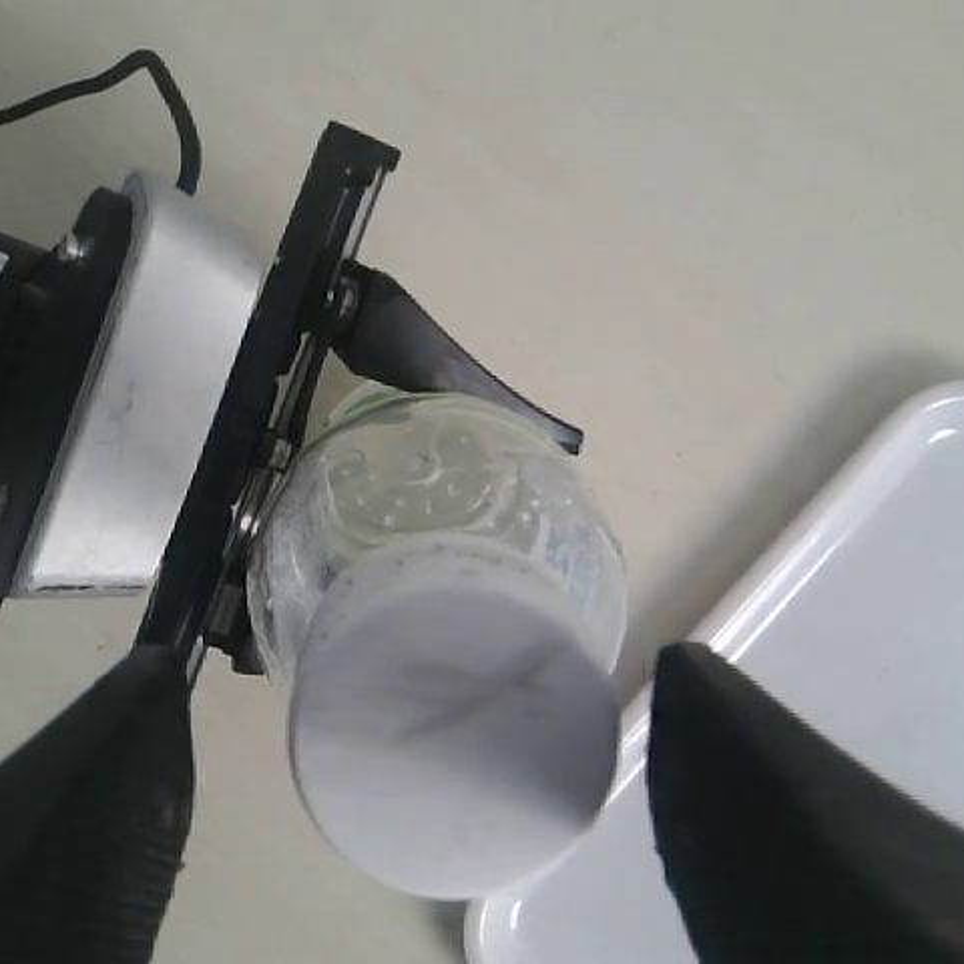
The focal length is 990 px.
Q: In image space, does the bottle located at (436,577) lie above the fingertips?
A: yes
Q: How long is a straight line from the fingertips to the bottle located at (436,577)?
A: 2.2 cm
